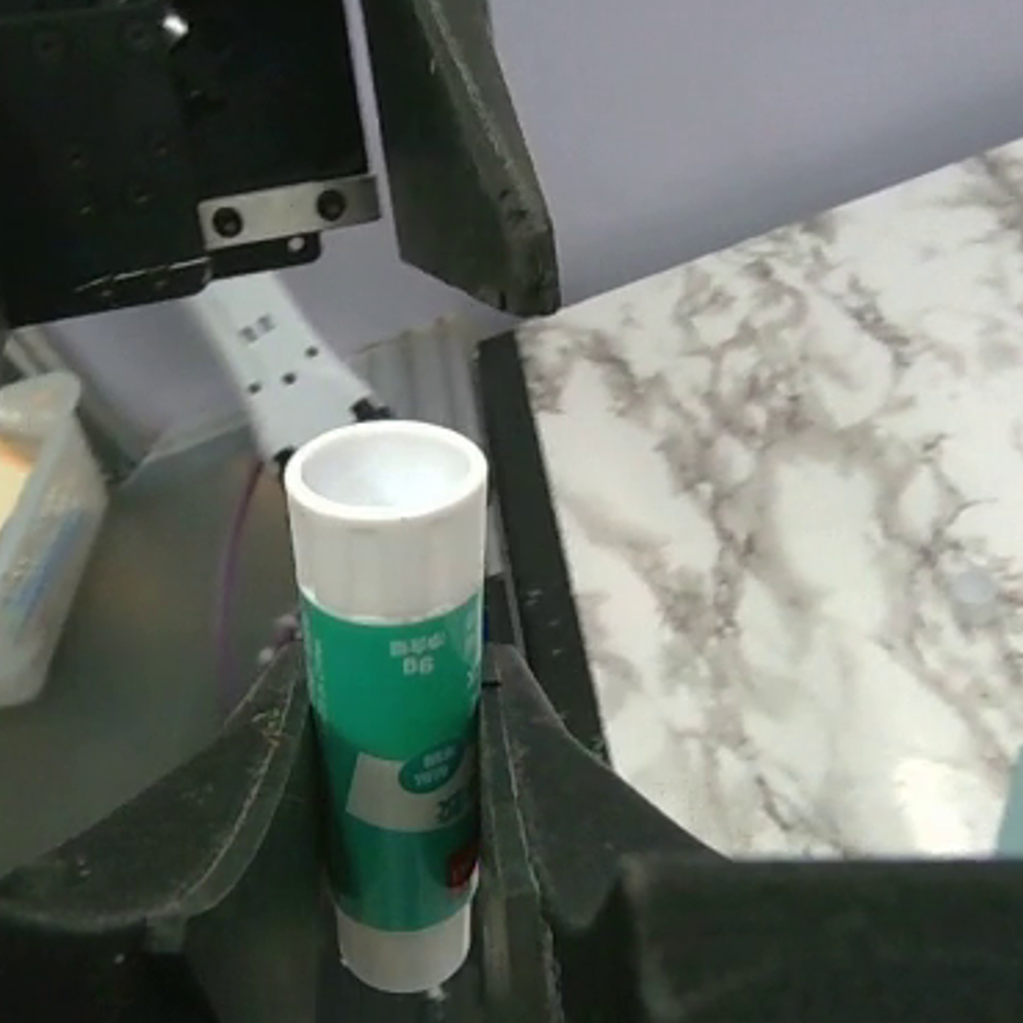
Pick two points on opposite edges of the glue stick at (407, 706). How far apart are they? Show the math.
Real size: about 1.7 cm
Edge pixels: (313, 706), (474, 706)
Size in the image = 474 - 313 = 161 px
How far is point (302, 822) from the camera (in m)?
0.086
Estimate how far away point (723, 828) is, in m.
0.499
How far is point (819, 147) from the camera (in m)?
0.781
